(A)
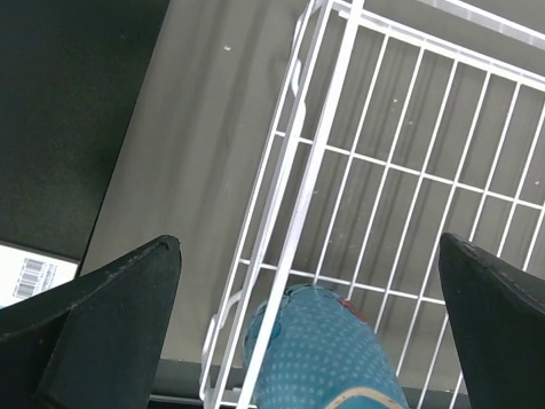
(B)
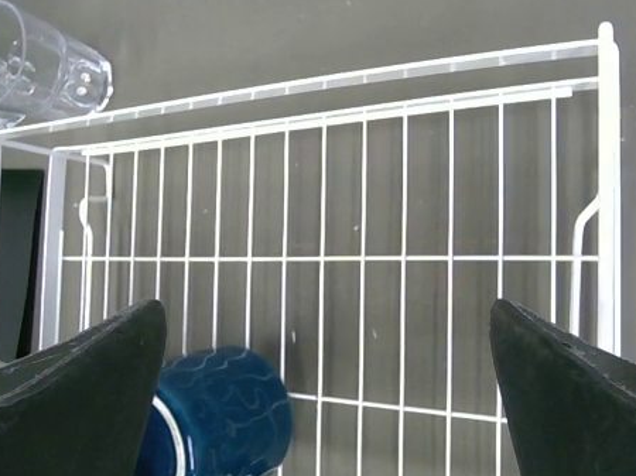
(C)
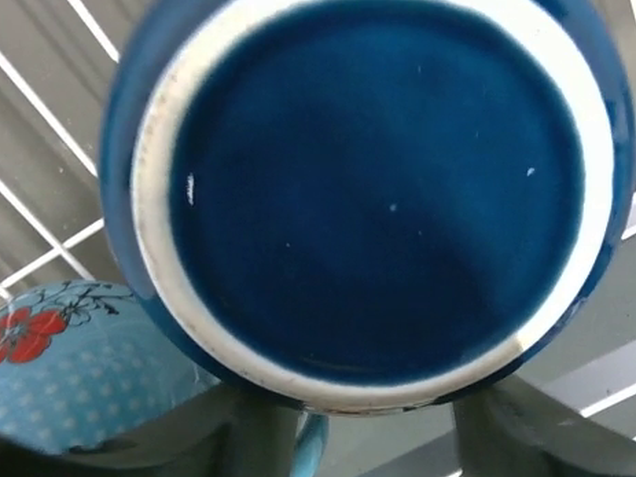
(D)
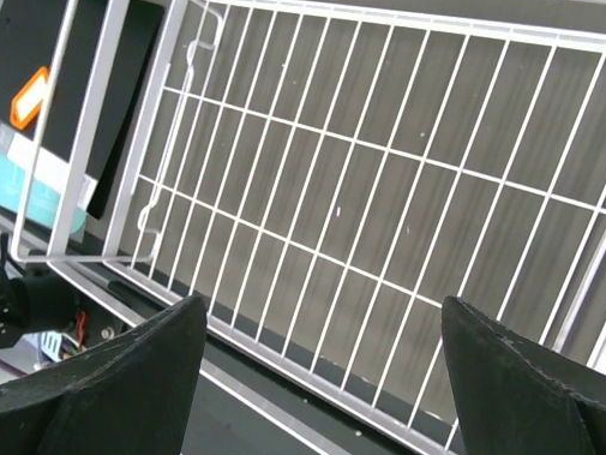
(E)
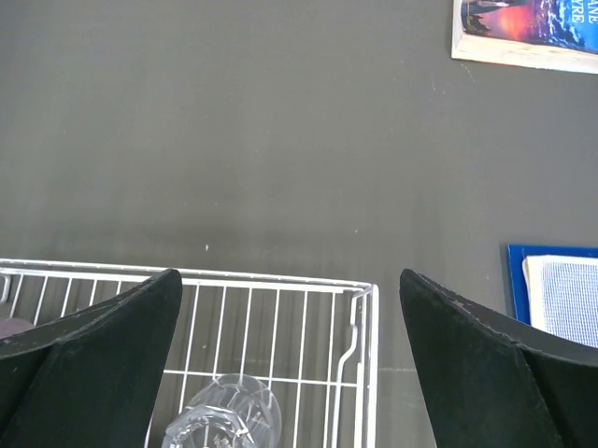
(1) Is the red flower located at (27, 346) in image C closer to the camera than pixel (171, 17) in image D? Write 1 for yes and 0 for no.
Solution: 1
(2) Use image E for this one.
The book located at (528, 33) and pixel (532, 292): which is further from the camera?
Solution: The book located at (528, 33)
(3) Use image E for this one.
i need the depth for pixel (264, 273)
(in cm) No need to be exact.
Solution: 40 cm
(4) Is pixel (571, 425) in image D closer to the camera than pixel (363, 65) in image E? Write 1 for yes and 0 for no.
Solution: 1
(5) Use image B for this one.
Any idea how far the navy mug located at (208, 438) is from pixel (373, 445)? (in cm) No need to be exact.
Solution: 13 cm
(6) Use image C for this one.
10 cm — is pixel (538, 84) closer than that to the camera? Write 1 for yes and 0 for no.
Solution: 1
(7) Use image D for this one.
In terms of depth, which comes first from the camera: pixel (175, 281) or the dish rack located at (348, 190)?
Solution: The dish rack located at (348, 190)
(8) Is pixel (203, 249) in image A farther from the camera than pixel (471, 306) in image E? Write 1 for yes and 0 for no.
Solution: 1
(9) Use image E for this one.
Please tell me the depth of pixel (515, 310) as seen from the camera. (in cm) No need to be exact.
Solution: 38 cm
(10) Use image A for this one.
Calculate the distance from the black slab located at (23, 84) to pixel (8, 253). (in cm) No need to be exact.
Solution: 11 cm
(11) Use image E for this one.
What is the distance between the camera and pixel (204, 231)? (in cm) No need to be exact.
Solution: 42 cm
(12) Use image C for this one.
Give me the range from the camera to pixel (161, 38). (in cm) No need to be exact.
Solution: 8 cm
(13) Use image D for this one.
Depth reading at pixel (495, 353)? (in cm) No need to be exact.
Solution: 10 cm
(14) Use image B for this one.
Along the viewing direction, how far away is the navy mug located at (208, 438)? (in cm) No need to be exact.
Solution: 28 cm
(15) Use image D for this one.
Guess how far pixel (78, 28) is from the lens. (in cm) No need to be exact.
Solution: 58 cm
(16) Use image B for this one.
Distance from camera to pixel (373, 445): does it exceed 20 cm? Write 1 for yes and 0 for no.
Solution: 1
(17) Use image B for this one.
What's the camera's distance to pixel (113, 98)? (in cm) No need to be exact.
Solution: 49 cm
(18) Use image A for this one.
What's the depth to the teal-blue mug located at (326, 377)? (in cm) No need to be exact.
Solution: 21 cm
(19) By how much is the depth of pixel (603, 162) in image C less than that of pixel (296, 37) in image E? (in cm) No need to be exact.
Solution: 41 cm
